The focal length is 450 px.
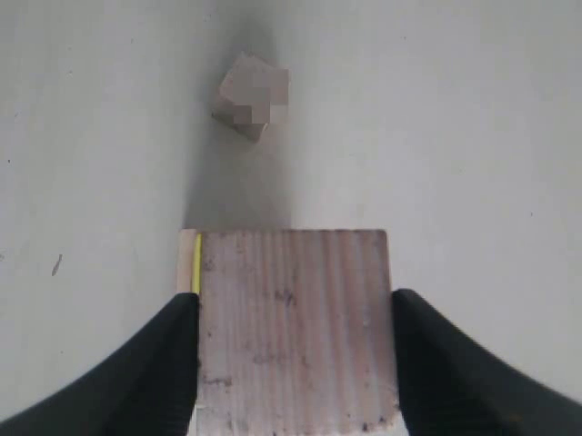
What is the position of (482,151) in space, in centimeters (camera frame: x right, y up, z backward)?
(16.5, 4.3, -38.5)

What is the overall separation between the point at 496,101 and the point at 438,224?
13.1cm

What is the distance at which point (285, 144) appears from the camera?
34.6 centimetres

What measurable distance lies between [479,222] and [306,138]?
0.522 ft

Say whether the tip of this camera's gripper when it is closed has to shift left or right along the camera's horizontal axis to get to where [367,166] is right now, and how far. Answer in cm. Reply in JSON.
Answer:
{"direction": "right", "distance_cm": 6.1}

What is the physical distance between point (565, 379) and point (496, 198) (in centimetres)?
15.2

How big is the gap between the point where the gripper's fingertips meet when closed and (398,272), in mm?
240

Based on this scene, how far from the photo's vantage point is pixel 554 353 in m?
0.361

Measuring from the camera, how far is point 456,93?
39.2cm

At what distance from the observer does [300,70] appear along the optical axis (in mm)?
363

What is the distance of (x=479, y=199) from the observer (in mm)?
375

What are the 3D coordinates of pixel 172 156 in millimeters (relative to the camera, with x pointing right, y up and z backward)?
(-85, 33, -325)

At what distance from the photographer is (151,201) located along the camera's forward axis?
315mm

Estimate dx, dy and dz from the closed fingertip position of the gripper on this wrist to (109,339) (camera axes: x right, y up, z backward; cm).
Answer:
(-11.7, -5.5, -17.0)

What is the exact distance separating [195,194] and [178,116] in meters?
0.060

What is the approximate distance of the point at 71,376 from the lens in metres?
0.280

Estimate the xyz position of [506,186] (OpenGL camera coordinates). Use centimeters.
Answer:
(18.4, 1.3, -38.3)

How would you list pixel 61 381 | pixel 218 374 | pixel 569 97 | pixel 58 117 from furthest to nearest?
pixel 569 97 > pixel 58 117 > pixel 61 381 > pixel 218 374

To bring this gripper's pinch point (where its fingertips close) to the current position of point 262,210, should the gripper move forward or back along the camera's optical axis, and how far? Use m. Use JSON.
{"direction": "forward", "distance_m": 0.211}

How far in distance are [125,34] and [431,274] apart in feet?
0.972

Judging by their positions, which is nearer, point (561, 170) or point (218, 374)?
point (218, 374)

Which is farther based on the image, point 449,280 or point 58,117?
point 449,280

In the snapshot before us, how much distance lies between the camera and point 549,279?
0.375m

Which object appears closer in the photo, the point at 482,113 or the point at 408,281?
the point at 408,281

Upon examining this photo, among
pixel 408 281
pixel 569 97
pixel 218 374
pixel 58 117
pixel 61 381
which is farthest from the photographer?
pixel 569 97

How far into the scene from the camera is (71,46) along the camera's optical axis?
0.326 metres

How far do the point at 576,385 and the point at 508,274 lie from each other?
0.101m
